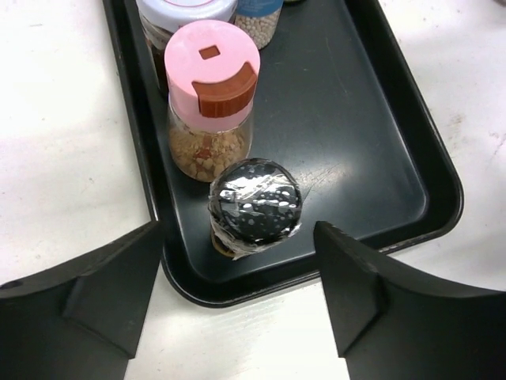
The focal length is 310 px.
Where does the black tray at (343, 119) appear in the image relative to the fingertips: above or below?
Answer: above
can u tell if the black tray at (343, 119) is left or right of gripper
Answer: right
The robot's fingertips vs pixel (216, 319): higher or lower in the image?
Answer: higher
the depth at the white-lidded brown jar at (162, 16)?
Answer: 0.167 metres
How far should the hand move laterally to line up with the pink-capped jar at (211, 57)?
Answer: left 0.013 metres
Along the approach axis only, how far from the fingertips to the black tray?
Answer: 0.144 metres
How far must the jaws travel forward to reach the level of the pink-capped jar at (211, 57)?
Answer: 0.063 metres
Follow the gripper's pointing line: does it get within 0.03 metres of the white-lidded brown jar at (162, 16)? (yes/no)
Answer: no
